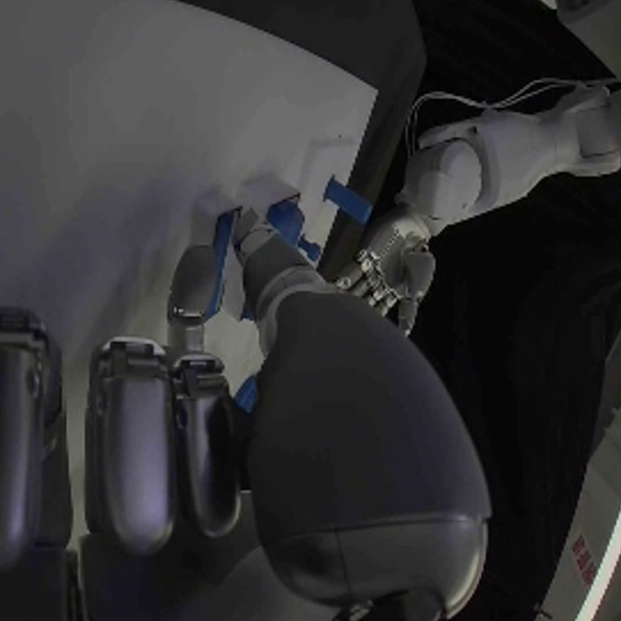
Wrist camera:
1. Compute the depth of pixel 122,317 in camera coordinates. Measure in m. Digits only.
0.117
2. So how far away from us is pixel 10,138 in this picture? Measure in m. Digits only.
0.048
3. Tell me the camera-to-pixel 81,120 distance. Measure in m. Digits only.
0.065
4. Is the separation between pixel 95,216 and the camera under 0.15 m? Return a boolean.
true
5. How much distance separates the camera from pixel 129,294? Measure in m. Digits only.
0.115
